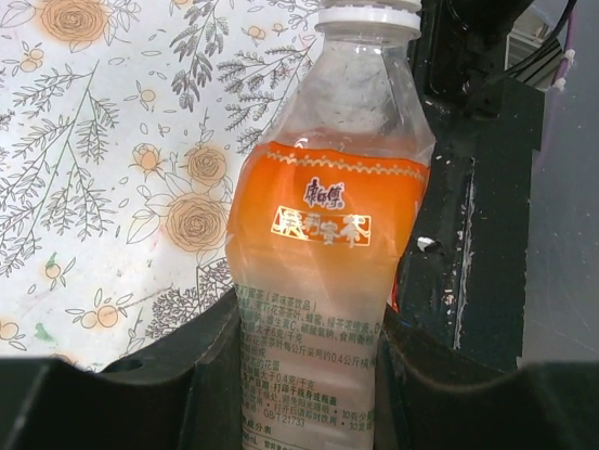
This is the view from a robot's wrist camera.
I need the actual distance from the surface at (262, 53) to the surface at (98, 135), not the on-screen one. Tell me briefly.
The Euclidean distance from the surface at (262, 53) to the surface at (98, 135) measures 13.6 centimeters.
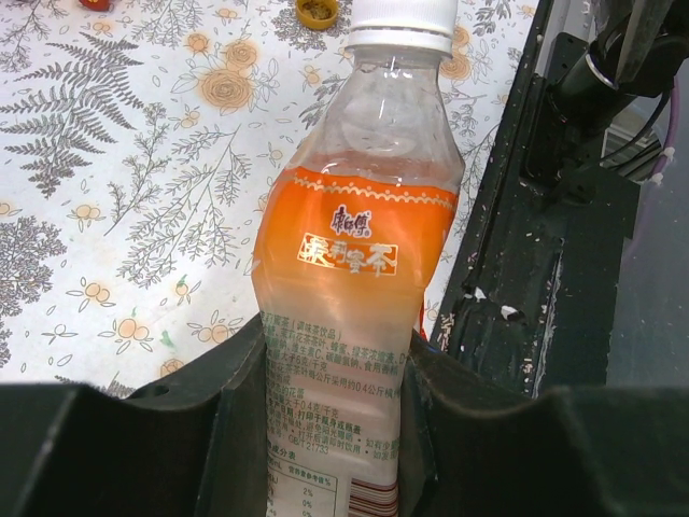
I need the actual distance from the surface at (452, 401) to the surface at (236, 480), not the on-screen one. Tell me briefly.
The Euclidean distance from the surface at (452, 401) to the surface at (236, 480) measures 4.2 centimeters.
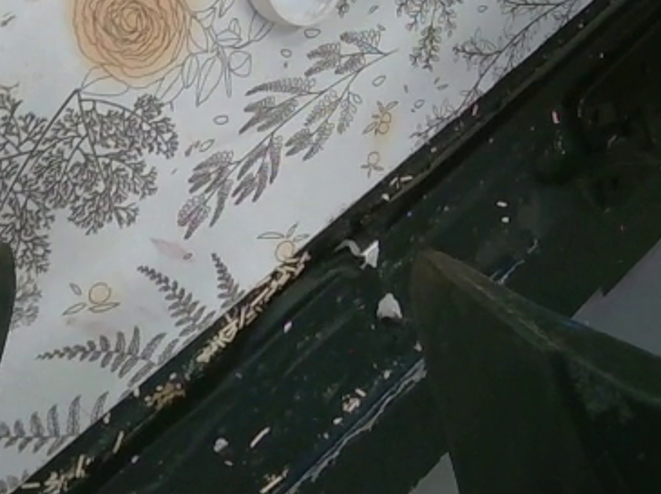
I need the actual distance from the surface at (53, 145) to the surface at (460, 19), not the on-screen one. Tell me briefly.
The Euclidean distance from the surface at (53, 145) to the surface at (460, 19) measures 17.5 centimeters.
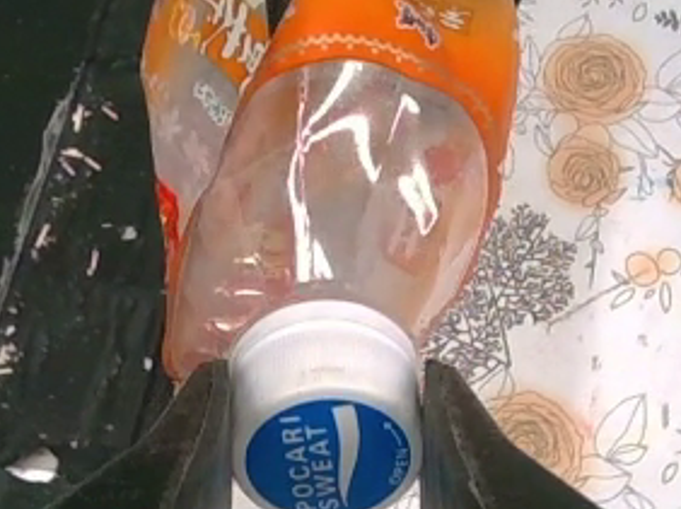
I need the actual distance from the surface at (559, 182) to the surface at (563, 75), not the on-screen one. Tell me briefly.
The Euclidean distance from the surface at (559, 182) to the surface at (563, 75) measures 4.6 centimeters.
